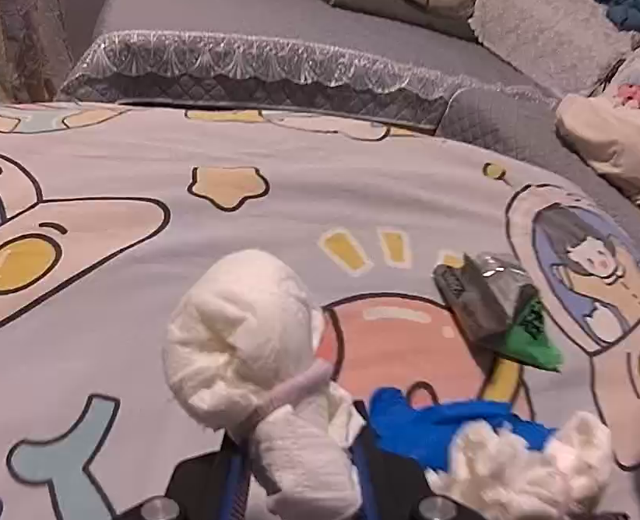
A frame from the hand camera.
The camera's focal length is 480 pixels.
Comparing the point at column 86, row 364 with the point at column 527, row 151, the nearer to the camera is the point at column 86, row 364.
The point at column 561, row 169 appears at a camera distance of 96.3 cm.
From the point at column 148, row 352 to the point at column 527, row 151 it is 104.6 cm.
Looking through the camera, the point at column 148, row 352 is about 20.6 cm away.
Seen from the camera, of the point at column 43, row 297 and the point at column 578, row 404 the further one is the point at column 578, row 404.
